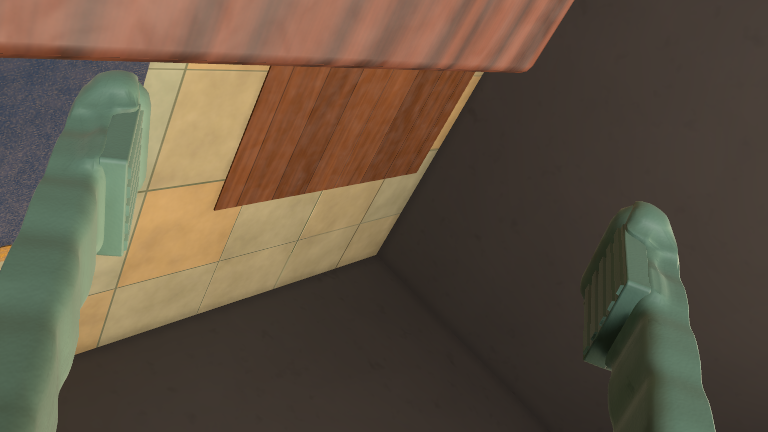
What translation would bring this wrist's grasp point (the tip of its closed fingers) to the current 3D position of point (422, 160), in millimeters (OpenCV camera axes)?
(142, -197, 2164)

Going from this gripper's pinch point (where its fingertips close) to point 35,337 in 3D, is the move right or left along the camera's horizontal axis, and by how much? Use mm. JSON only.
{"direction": "left", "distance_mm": 48}

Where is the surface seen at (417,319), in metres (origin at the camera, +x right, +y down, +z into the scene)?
(0.129, 0.398, 2.446)

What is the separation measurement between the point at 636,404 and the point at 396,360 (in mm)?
2146

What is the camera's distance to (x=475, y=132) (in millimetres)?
2277

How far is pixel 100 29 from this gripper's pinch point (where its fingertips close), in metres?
0.20

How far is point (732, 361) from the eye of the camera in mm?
1872

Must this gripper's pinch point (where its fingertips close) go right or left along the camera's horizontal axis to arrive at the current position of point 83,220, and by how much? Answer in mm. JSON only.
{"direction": "left", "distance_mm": 54}

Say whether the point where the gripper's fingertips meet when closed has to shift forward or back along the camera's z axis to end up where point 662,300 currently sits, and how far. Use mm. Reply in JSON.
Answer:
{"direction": "back", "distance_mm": 35}

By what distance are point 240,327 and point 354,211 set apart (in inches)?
22.07

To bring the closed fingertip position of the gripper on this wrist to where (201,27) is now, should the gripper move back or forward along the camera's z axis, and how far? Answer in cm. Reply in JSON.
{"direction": "forward", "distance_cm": 16.5}

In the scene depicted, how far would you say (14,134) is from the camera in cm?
110.9

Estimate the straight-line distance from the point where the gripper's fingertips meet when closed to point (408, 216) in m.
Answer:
2.35

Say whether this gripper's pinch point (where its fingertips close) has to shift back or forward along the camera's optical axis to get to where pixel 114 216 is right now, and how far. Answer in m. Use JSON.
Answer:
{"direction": "back", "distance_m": 0.039}

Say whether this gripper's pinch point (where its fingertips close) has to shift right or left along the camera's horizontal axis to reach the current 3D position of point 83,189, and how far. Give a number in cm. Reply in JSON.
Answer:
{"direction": "left", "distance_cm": 5.7}

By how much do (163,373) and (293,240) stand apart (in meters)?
0.57

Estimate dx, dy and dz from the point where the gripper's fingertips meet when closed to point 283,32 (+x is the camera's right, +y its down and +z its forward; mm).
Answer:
(-60, -104, 210)

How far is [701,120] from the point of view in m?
1.82

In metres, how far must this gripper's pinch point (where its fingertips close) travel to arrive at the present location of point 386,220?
2.32

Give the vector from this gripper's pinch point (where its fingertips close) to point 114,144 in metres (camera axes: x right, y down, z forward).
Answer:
(-0.057, -0.008, -0.040)
